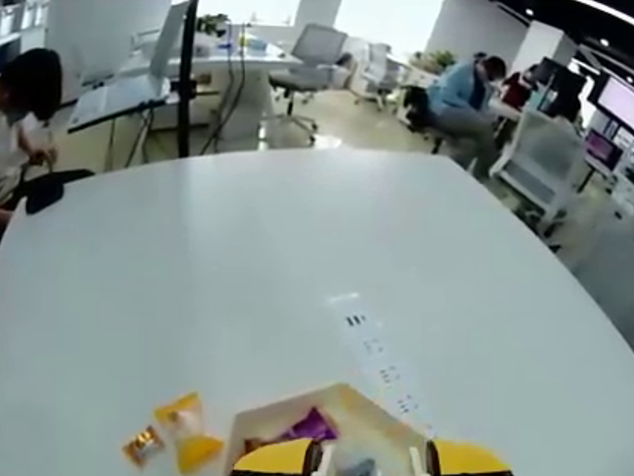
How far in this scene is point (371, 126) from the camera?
3.321 metres

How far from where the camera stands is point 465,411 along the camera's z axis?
0.310 metres

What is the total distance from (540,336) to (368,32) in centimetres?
492.5

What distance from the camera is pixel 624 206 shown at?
1.461 metres

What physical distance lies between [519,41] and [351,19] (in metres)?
3.145

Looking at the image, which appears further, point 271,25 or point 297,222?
point 271,25

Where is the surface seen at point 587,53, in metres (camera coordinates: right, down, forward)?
(5.122, -4.199, 4.039)

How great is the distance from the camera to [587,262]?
634 mm

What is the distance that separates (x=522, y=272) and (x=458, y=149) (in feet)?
5.888

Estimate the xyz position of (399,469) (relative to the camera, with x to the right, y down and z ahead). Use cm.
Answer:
(7.3, 22.4, 24.7)

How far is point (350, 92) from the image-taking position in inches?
174.15

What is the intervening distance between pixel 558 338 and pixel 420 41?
5266 mm

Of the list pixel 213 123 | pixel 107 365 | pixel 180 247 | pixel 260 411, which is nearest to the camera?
pixel 260 411

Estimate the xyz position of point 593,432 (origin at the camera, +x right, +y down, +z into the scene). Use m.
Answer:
(0.408, 0.280, 0.280)

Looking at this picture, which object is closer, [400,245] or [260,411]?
[260,411]

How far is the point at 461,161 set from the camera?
2112 millimetres

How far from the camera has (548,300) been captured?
499 millimetres

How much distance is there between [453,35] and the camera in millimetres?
4226

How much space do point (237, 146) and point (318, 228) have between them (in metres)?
2.003

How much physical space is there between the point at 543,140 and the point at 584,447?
1711 millimetres

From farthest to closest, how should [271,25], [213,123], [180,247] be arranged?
[271,25]
[213,123]
[180,247]

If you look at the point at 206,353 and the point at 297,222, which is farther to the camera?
the point at 297,222

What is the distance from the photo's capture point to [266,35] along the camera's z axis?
3.760m
